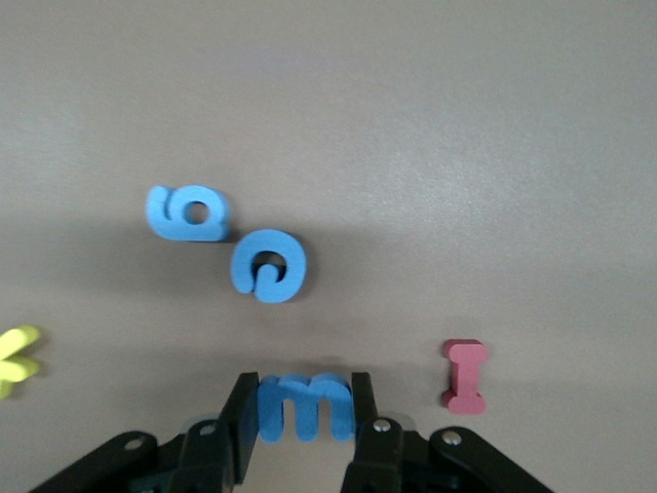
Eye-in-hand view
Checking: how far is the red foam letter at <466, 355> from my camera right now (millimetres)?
About 171 mm.

